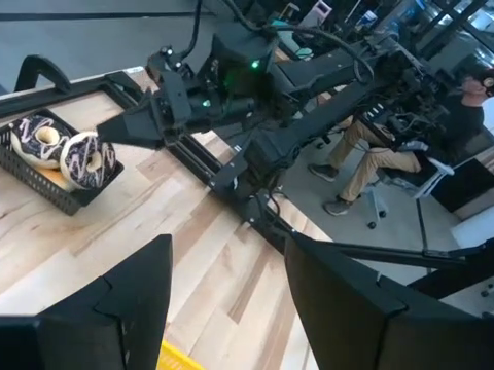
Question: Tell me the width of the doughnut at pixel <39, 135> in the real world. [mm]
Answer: 71

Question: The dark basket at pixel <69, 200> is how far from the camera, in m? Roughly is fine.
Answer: 0.46

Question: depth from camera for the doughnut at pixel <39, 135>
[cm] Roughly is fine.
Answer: 46

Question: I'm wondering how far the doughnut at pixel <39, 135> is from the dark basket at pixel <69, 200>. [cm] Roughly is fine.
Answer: 10

